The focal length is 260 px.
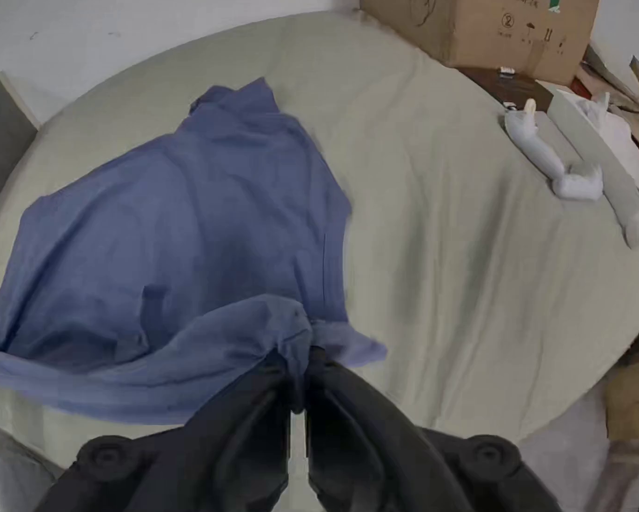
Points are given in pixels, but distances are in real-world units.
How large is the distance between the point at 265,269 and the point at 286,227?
0.048 m

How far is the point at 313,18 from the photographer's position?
24.38 inches

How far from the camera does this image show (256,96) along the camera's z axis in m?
0.349

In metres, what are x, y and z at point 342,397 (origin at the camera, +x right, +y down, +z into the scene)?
(0.008, 0.042, 0.072)

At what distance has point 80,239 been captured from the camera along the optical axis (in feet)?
0.811

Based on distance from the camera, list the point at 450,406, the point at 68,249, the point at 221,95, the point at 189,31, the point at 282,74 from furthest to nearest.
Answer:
the point at 189,31, the point at 282,74, the point at 221,95, the point at 68,249, the point at 450,406

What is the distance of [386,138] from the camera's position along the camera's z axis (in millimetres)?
321

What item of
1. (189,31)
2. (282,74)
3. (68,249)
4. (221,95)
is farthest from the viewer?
(189,31)

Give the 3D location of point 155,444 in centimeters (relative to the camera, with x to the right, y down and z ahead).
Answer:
(-3.9, 4.8, 4.6)

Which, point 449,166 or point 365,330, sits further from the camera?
point 449,166

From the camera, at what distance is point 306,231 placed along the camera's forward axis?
0.259m

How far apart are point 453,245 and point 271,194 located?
200 mm

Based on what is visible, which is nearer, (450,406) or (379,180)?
(450,406)

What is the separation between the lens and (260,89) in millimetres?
354

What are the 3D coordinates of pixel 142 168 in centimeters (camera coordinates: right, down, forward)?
(-24.6, -12.1, 30.0)

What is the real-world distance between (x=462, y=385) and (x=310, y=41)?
0.720 meters

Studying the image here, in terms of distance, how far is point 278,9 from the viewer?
652 mm

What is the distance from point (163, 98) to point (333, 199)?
47.5 cm

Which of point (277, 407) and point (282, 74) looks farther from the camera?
point (282, 74)

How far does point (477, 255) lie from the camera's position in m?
0.243

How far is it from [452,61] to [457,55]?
1.9 cm

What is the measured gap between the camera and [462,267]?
0.783ft

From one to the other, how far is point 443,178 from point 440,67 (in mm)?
345
